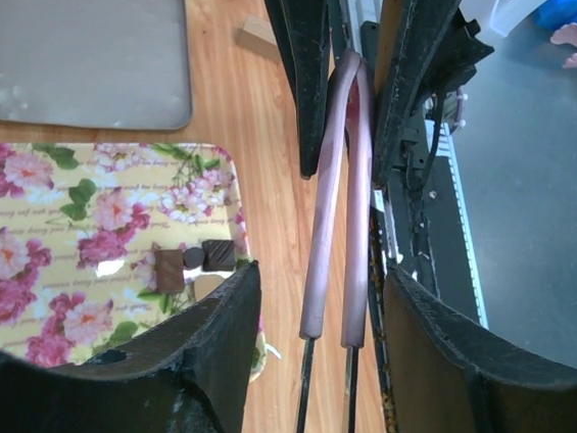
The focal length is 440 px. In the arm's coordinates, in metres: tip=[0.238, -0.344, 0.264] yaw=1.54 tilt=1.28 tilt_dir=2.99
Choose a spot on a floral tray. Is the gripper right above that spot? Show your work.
Floral tray: at (27, 226)
Going straight down, the gripper lands at: (321, 272)
Gap right in the picture: about -0.143 m
Gap up in the picture: about 0.076 m
Picture right, in the arm's axes = (cos(yaw), sin(yaw)) = (cos(1.54), sin(1.54)) = (0.031, 1.000)
Picture up, in the arm's axes = (-sin(yaw), cos(yaw)) = (-1.000, 0.031)
Move = gap right * picture right + gap up * picture up = -0.143 * (0.031, 1.000) + 0.076 * (-1.000, 0.031) = (-0.080, -0.141) m
Goal = tip + move = (0.238, -0.344) + (-0.080, -0.141) = (0.158, -0.485) m
Length of the move = sqrt((-0.080)^2 + (-0.141)^2) = 0.162 m
Lined up (within 0.02 m)? 0.162 >= 0.02, so no
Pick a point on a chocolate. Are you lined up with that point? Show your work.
Chocolate: at (169, 256)
Going straight down, the gripper lands at: (321, 272)
Gap right in the picture: about -0.039 m
Gap up in the picture: about 0.065 m
Picture right, in the arm's axes = (cos(yaw), sin(yaw)) = (cos(1.54), sin(1.54)) = (0.031, 1.000)
Picture up, in the arm's axes = (-sin(yaw), cos(yaw)) = (-1.000, 0.031)
Move = gap right * picture right + gap up * picture up = -0.039 * (0.031, 1.000) + 0.065 * (-1.000, 0.031) = (-0.066, -0.037) m
Goal = tip + move = (0.238, -0.344) + (-0.066, -0.037) = (0.172, -0.381) m
Length of the move = sqrt((-0.066)^2 + (-0.037)^2) = 0.076 m
Lined up (within 0.02 m)? 0.076 >= 0.02, so no
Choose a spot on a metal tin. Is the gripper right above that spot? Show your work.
Metal tin: at (69, 38)
Going straight down, the gripper lands at: (321, 272)
Gap right in the picture: about -0.149 m
Gap up in the picture: about 0.254 m
Picture right, in the arm's axes = (cos(yaw), sin(yaw)) = (cos(1.54), sin(1.54)) = (0.031, 1.000)
Picture up, in the arm's axes = (-sin(yaw), cos(yaw)) = (-1.000, 0.031)
Move = gap right * picture right + gap up * picture up = -0.149 * (0.031, 1.000) + 0.254 * (-1.000, 0.031) = (-0.259, -0.141) m
Goal = tip + move = (0.238, -0.344) + (-0.259, -0.141) = (-0.021, -0.485) m
Length of the move = sqrt((-0.259)^2 + (-0.141)^2) = 0.295 m
Lined up (within 0.02 m)? 0.295 >= 0.02, so no
